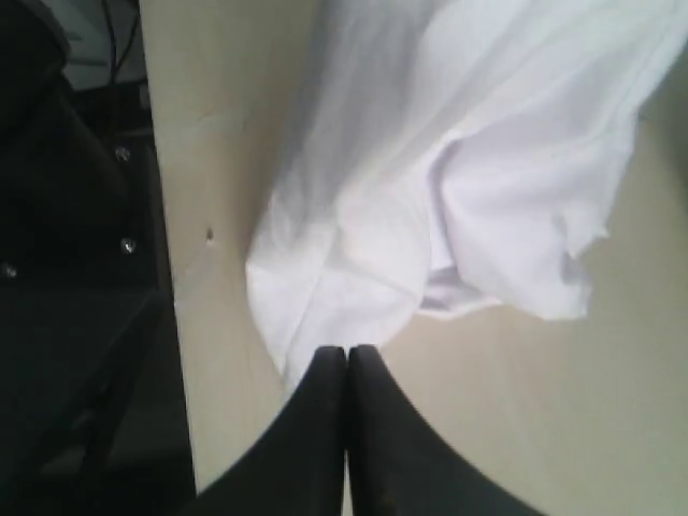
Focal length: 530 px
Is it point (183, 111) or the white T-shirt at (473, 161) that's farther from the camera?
The farther one is point (183, 111).
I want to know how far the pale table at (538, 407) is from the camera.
Its depth is about 0.293 m.
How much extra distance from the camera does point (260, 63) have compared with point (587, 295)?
Point (260, 63) is farther by 0.106 m.
